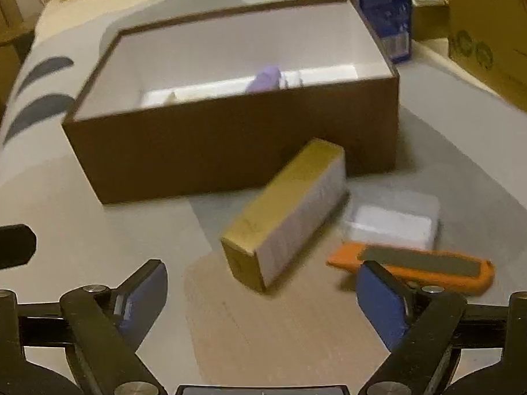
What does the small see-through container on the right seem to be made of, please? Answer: Clear plastic
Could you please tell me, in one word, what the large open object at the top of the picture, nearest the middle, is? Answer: Box
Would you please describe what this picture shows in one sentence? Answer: A robot gripper is held over a surface with a long gold and white box, an orange-handled tool and a small clear container in front of an open brown box with a white interior.
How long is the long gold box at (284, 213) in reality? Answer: About 15.3 centimetres
